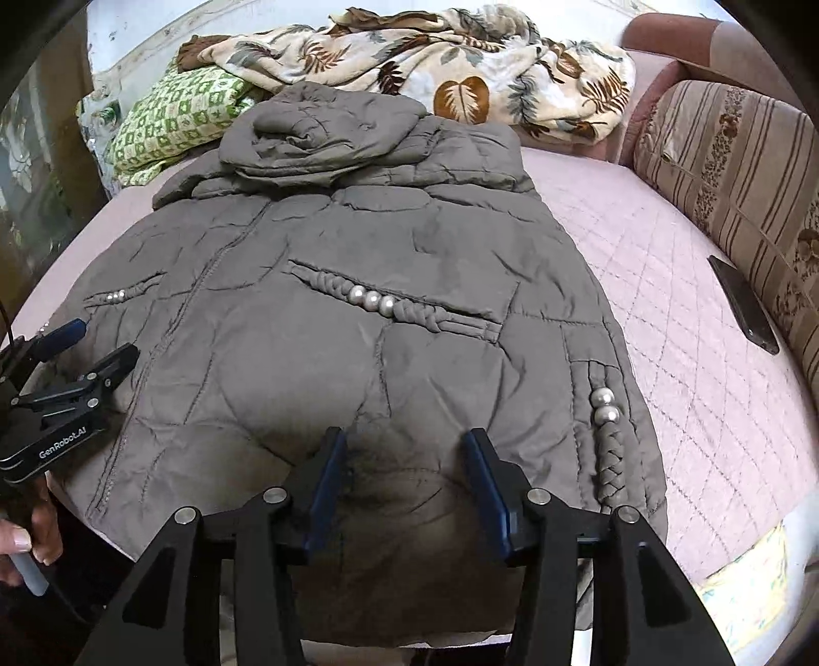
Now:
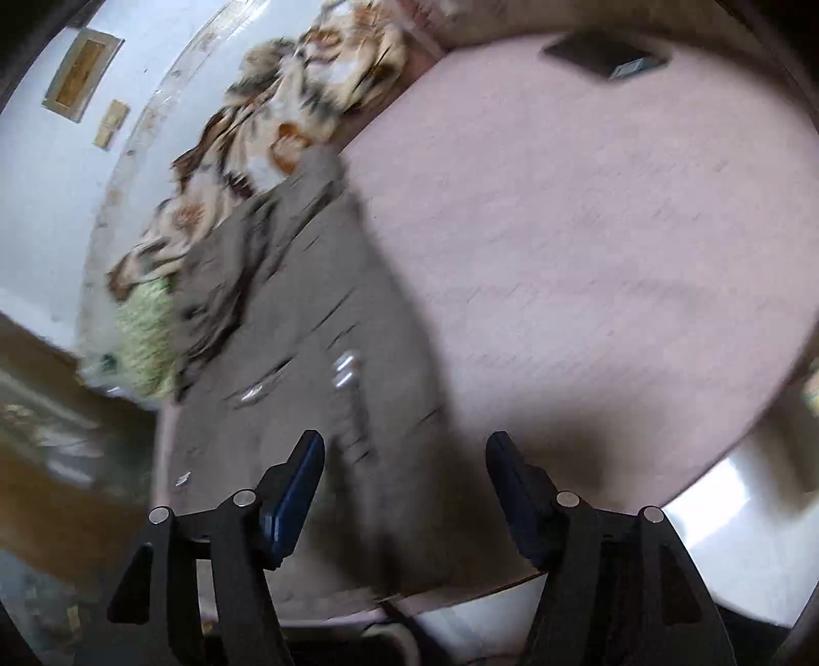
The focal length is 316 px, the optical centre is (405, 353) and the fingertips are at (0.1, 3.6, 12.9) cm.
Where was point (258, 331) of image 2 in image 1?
[383, 230]
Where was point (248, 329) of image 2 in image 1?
[348, 209]
